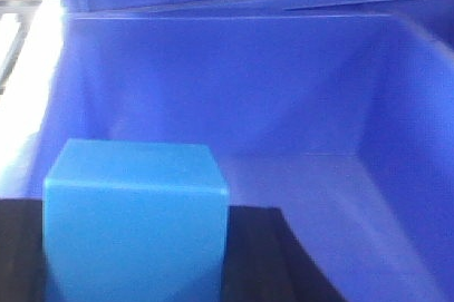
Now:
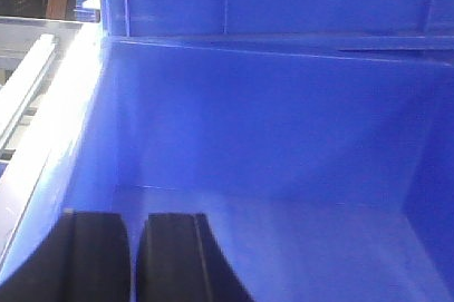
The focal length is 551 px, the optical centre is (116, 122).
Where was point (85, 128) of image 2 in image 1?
[48, 106]
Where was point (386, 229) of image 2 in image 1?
[342, 173]
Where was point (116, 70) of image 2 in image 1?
[77, 46]
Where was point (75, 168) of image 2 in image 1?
[40, 145]
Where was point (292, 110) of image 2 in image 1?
[248, 70]
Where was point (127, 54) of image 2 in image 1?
[86, 29]
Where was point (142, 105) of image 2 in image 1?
[105, 77]
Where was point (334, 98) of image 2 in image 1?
[285, 55]
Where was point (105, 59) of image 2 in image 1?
[65, 36]
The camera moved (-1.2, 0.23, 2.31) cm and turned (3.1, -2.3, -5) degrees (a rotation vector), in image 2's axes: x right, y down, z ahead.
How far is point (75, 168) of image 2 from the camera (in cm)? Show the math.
Match in image 1: (40, 145)
Lens distortion: small
Without the rotation = (40, 145) rotated by (-3.1, 2.3, 5) degrees = (59, 169)
Shift in x = 59 − 75 = -16 px
Pixels from centre = 59 − 116 = -57 px
Depth = (focal length × move right − pixels from centre × move ahead) ÷ shift = (551 × (-1.2) − (-57) × 2.31) ÷ (-16) = (-661.2 − (-131.67)) ÷ (-16) = -529.53 ÷ (-16) = 33.1 cm
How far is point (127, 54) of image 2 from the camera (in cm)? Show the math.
Match in image 1: (86, 29)
Lens distortion: small
Without the rotation = (86, 29) rotated by (-3.1, 2.3, 5) degrees = (115, 58)
Shift in x = 115 − 127 = -12 px
Pixels from centre = 115 − 116 = -1 px
Depth = (focal length × move right − pixels from centre × move ahead) ÷ shift = (551 × (-1.2) − (-1) × 2.31) ÷ (-12) = (-661.2 − (-2.31)) ÷ (-12) = -658.89 ÷ (-12) = 54.9 cm
